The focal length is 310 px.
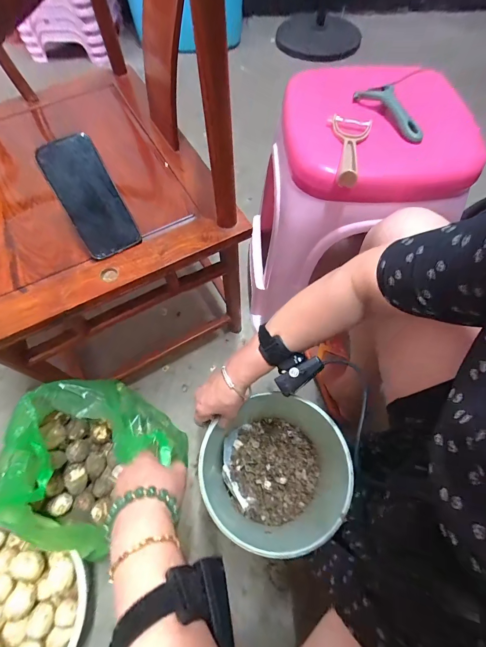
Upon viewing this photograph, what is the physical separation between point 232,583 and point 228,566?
29 mm

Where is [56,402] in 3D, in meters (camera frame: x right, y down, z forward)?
(-0.315, 0.134, 0.532)

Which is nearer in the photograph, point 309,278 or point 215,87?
point 215,87

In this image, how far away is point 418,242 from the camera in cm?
31.5

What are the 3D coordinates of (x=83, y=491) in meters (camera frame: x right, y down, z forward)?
(-0.314, 0.330, 0.618)

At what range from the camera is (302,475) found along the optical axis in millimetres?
603

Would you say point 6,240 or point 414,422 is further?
point 6,240

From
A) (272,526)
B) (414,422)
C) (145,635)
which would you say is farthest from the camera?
(272,526)

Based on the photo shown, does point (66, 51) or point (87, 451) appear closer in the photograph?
point (87, 451)

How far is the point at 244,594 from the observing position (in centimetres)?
62.3

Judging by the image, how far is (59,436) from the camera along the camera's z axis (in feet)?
2.00

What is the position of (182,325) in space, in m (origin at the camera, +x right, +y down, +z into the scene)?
(-0.166, 0.005, 0.862)

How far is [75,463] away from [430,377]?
2.111 feet

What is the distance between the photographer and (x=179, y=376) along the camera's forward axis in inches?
31.50

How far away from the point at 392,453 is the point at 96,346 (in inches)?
28.16

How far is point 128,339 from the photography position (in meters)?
0.84

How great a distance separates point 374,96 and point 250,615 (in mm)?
935

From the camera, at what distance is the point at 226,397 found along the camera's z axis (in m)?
0.46

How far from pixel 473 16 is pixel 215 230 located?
1.47m

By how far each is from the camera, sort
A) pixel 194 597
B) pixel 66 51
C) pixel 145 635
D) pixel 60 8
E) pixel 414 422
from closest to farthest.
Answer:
pixel 145 635 → pixel 194 597 → pixel 414 422 → pixel 60 8 → pixel 66 51

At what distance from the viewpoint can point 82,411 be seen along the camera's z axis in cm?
54.8

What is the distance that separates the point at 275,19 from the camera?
1286mm

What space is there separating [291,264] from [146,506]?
484mm
